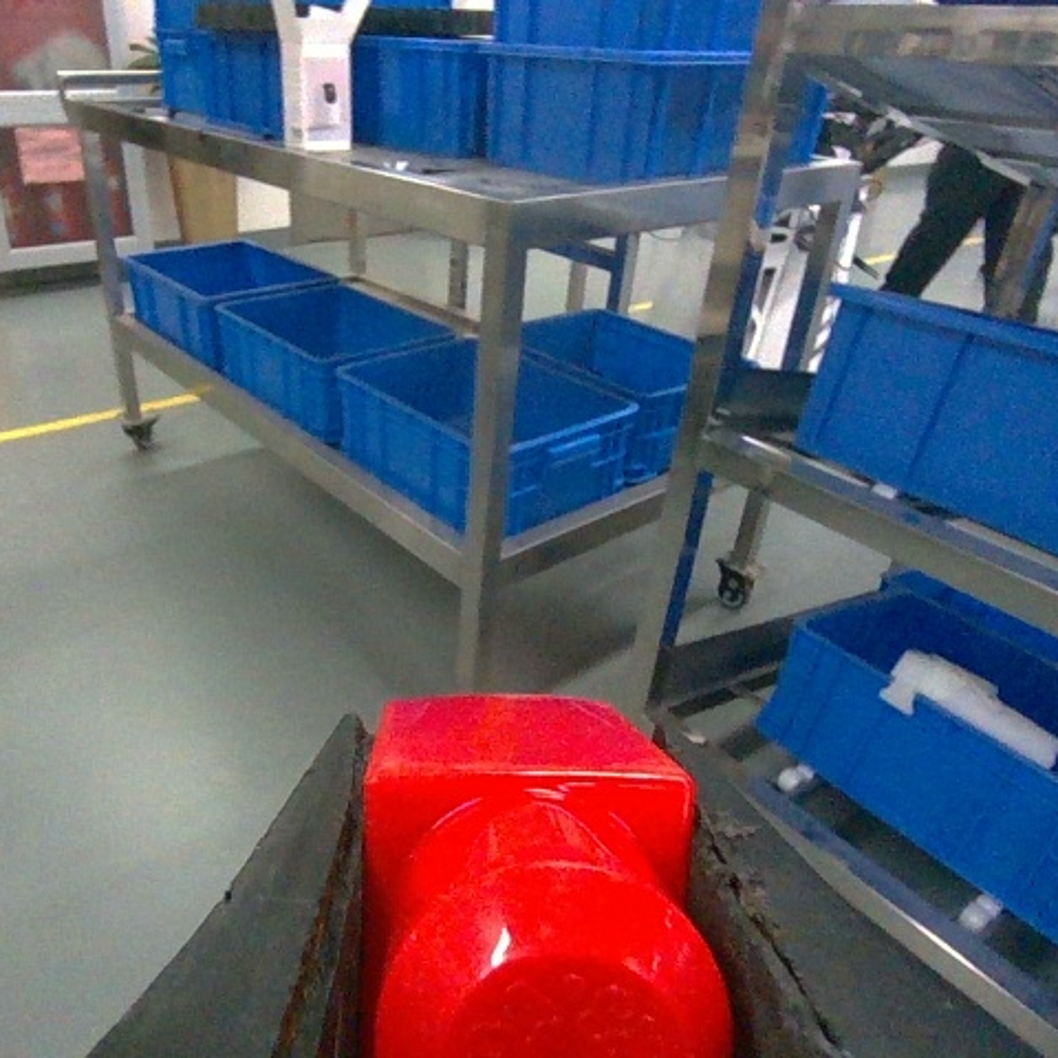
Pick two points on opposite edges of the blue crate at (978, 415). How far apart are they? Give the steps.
Physical size ≈ 17.7 cm
Opposite edges: (954, 510), (1004, 320)
Apparent size = √((1004 − 954)² + (510 − 320)²) = 196 px
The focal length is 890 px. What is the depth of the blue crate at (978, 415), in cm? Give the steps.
Distance from the camera = focal length × physical size ÷ apparent size = 890 × 17.7 ÷ 196 = 80.4 cm
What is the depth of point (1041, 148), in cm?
102.6
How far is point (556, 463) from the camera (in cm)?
134.4
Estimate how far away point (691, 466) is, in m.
1.019
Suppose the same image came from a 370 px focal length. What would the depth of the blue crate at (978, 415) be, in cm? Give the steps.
Distance from the camera = focal length × physical size ÷ apparent size = 370 × 17.7 ÷ 196 = 33.4 cm
